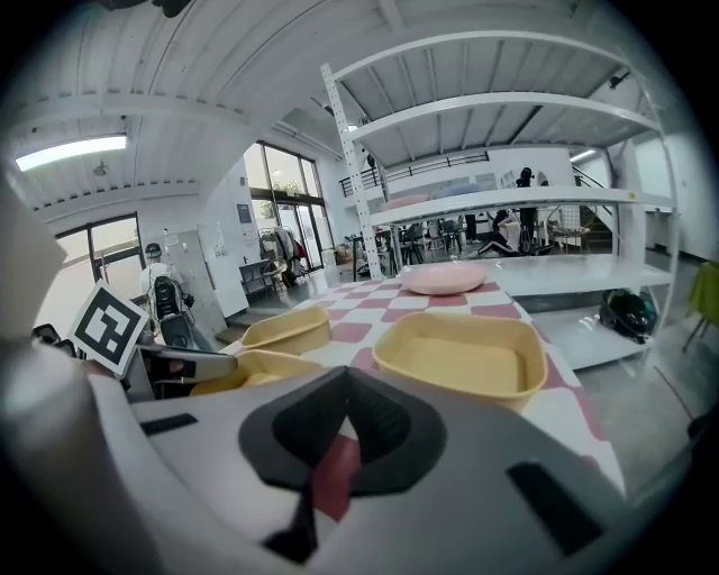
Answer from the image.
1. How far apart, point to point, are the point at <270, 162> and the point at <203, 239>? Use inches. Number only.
122.0
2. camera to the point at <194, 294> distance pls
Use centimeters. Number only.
210.6
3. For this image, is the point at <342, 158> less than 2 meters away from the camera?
no
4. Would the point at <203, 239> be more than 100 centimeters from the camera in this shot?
yes
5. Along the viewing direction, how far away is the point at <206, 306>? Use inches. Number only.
88.7
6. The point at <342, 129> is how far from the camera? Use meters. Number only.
0.641
